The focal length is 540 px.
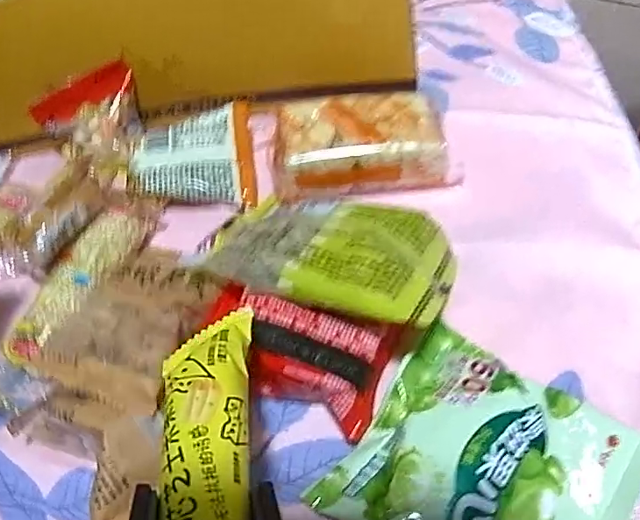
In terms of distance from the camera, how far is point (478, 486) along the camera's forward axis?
16.0 centimetres

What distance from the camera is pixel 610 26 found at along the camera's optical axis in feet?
1.746

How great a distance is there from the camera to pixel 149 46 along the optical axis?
26.2 centimetres

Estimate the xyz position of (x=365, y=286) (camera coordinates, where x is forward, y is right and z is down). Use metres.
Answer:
(0.182, 0.015, 0.009)

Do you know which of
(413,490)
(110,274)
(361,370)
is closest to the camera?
(413,490)

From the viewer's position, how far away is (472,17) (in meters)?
0.350

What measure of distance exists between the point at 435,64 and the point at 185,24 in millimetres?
151

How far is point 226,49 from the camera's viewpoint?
0.268 metres

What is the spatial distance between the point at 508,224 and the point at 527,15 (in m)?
0.206

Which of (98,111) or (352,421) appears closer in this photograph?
(352,421)

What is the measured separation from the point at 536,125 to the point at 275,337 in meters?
0.193

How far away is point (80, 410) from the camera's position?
17.3cm

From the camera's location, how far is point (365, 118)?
0.255 metres

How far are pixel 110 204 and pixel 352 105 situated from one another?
5.06 inches

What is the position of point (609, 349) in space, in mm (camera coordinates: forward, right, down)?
(202, 123, 30)

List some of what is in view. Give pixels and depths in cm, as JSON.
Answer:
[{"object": "green candy bag", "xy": [493, 482], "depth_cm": 16.1}, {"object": "long yellow snack bar", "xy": [203, 482], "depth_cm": 10.6}]

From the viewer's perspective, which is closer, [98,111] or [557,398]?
[557,398]

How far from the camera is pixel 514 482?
162 mm
